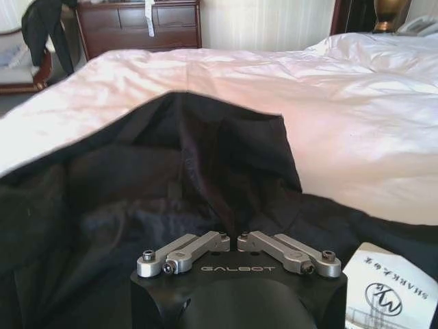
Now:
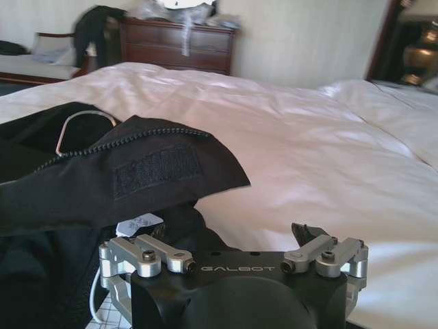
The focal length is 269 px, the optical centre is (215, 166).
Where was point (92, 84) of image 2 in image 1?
[96, 79]
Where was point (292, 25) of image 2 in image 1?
out of view
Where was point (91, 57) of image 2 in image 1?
[51, 53]
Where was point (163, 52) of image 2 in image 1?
[128, 36]
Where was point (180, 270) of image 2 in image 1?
moved
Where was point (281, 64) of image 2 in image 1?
[249, 31]
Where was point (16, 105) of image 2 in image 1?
[47, 112]
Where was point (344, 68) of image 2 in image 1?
[310, 25]
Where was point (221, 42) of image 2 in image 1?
[187, 16]
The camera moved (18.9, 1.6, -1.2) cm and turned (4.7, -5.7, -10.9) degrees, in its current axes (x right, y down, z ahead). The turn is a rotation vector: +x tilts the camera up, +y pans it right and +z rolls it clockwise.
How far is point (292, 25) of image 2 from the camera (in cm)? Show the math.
Match in image 1: out of view, so can't triangulate
Depth: about 300.4 cm
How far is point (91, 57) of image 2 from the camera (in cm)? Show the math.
Match in image 1: (51, 53)
Lens distortion: small
With the camera's turn undone = (51, 53) rotated by (-4.7, 5.7, 10.9) degrees = (110, 59)
Shift in x = 110 - 91 = 19 px
Pixels from centre = 110 - 215 = -105 px
Depth = (focal length * move right - pixels from centre * move ahead) / shift = (269 * 18.9 - (-105) * (-1.2)) / 19 = (5084.1 - 126) / 19 = 4958.1 / 19 = 261.0 cm
